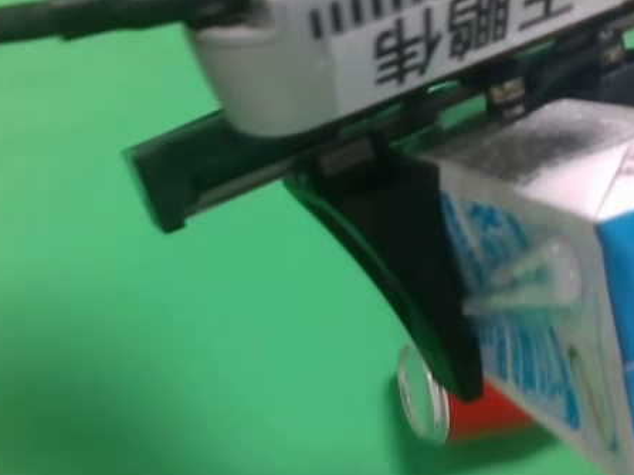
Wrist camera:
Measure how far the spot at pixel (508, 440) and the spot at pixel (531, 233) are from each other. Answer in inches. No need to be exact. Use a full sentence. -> Taking depth into account, the spot at pixel (508, 440) and the spot at pixel (531, 233) are 13 inches apart.
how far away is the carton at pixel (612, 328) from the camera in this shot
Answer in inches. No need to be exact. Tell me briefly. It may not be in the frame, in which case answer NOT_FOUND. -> The carton at pixel (612, 328) sits 6 inches from the camera.
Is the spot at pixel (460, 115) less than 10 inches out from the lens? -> Yes
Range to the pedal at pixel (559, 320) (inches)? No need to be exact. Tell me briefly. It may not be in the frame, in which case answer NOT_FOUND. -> NOT_FOUND
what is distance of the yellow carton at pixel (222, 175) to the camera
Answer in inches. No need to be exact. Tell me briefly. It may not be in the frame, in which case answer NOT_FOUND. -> NOT_FOUND
